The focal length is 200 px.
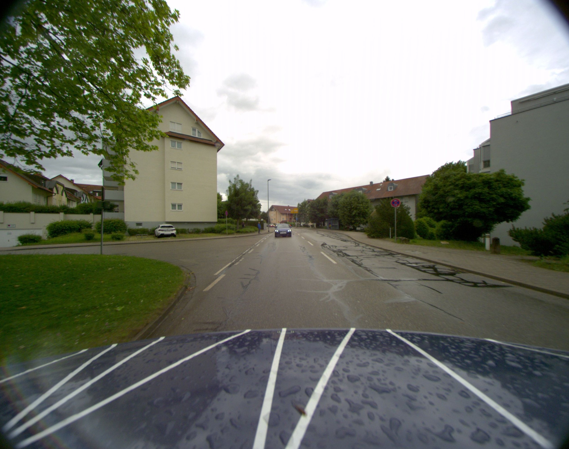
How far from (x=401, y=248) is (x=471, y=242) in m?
6.45

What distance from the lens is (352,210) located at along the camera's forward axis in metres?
35.4

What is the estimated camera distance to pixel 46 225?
79.3 ft

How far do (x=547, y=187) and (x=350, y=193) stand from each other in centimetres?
2168

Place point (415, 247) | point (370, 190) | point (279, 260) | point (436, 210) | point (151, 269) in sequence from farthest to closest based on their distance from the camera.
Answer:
point (370, 190), point (436, 210), point (415, 247), point (279, 260), point (151, 269)

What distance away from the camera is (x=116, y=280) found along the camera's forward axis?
5178 millimetres

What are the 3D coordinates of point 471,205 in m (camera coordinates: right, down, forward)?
(10.93, -1.10, 11.85)

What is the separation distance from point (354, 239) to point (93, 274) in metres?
16.8

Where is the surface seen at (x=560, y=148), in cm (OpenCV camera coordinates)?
(2162, -590, 1591)

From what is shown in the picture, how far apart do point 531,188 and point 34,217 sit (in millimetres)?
50070

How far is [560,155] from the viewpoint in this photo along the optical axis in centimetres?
1591

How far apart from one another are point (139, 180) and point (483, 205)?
3274 cm

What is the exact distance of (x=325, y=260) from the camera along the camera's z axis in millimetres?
8263

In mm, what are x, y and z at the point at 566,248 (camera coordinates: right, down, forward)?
(9121, 786, 6548)

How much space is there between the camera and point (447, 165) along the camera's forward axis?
40.5 meters

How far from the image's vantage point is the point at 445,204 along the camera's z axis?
13131 mm

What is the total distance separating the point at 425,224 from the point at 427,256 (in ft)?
71.9

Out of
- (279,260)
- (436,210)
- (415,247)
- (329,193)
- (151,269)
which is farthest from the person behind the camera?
(329,193)

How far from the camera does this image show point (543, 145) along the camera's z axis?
54.3 ft

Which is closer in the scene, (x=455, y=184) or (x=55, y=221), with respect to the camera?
(x=455, y=184)

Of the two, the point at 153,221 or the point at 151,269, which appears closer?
the point at 151,269

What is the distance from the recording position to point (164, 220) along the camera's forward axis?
88.1ft

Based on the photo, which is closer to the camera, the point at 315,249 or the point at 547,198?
the point at 315,249
